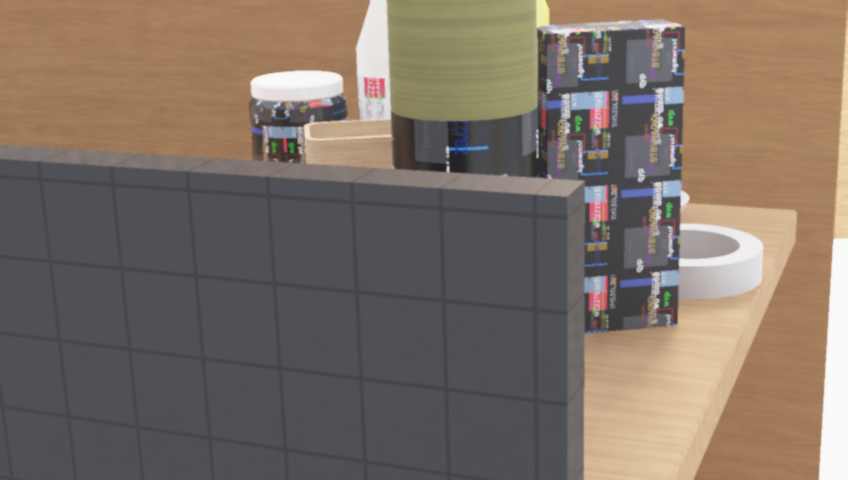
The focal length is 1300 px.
checking depth order, the point at (705, 464) or the box at pixel (619, 158) nearer the camera? -> The box at pixel (619, 158)
checking depth order, the point at (59, 344) or the point at (323, 131) nearer the camera? -> The point at (59, 344)
checking depth order, the point at (827, 479) or the point at (337, 128) nearer the camera? -> The point at (337, 128)
How far is the point at (218, 106) from me, looking through this camera? Use feet. -> 5.4 feet
For this image, determine the depth of the point at (237, 125). Use feet. -> 5.3 feet
Calculate the distance from the point at (323, 131) to the box at pixel (619, 158). Use feet. -> 1.1 feet
